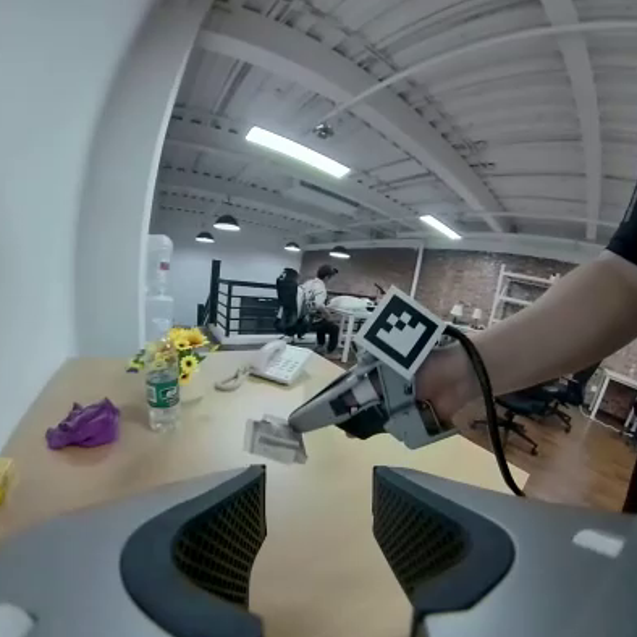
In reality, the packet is 0.047 m wide.
